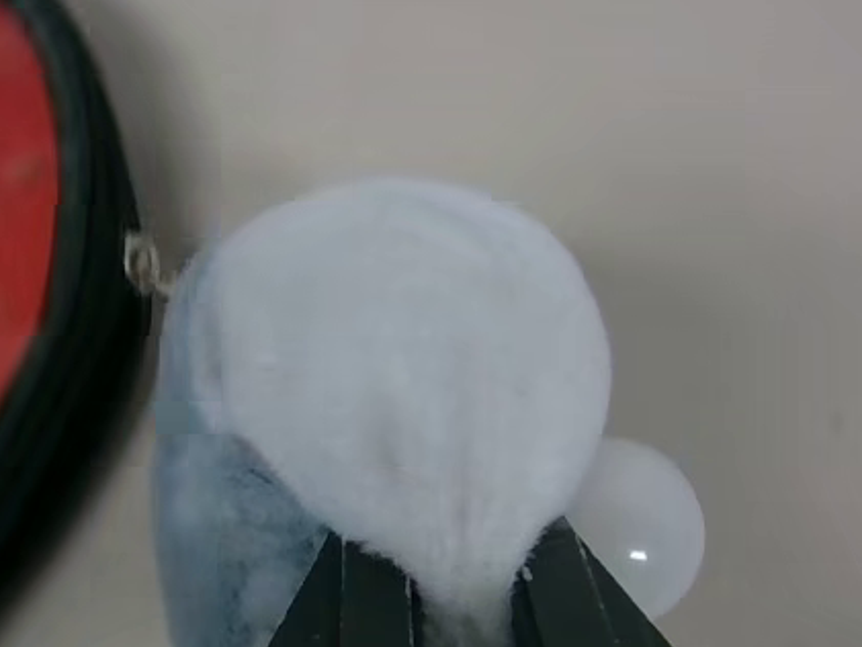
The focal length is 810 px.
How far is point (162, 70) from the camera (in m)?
0.165
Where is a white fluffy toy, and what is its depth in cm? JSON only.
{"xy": [385, 377], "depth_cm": 7.8}
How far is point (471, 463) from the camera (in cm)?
7.4
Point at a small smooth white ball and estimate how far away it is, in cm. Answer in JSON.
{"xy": [635, 514], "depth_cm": 10.5}
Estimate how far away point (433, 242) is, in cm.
8.7
